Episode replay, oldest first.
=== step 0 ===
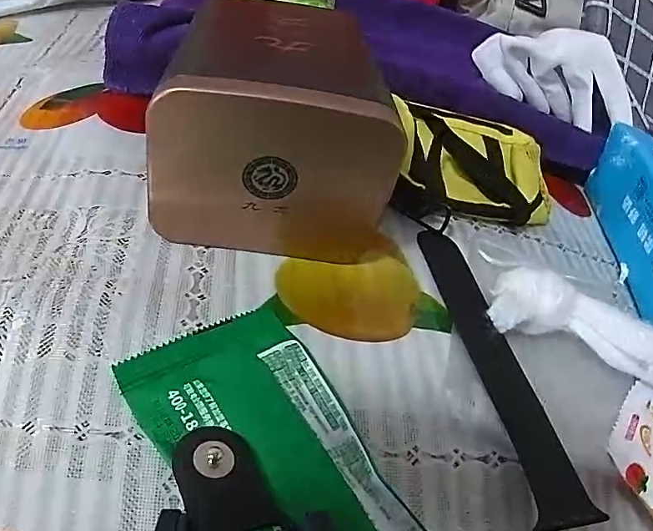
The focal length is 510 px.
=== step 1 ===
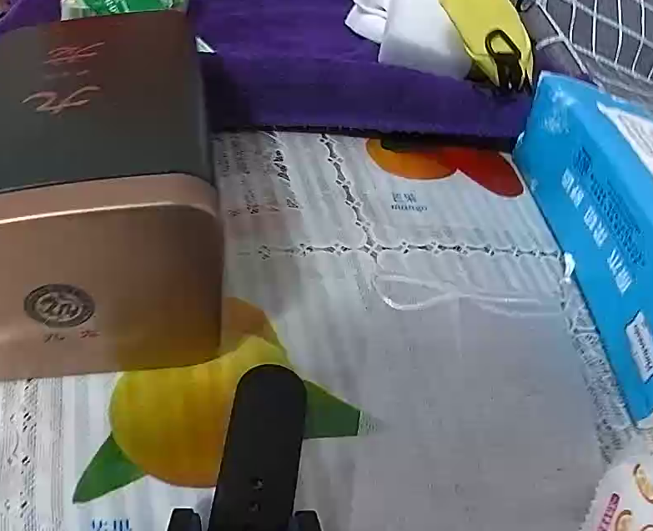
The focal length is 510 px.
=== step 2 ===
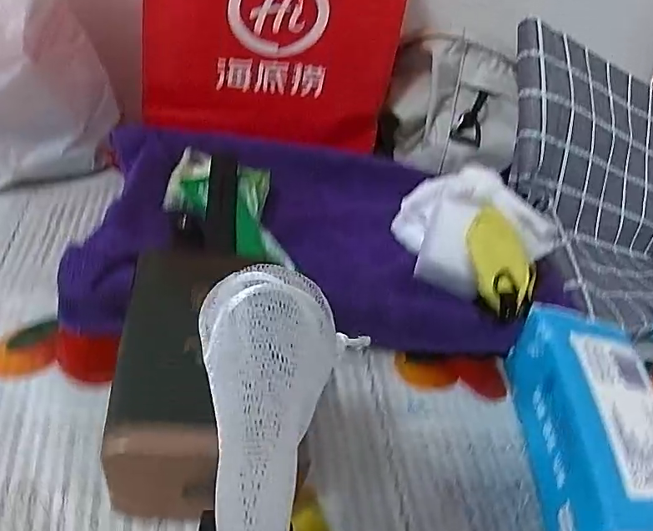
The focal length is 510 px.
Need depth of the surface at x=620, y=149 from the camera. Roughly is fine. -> About 504 millimetres.
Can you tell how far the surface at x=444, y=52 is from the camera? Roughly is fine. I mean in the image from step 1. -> About 269 millimetres.
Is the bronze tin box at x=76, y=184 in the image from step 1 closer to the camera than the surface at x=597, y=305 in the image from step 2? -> Yes.
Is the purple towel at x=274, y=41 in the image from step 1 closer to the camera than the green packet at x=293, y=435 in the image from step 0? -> No.
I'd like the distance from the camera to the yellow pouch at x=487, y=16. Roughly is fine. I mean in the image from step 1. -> About 228 millimetres.
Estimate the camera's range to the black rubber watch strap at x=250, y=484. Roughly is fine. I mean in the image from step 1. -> About 116 millimetres.
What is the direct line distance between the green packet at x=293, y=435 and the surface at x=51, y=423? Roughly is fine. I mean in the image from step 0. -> About 68 millimetres.
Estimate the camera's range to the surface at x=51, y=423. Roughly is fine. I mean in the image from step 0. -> About 121 millimetres.
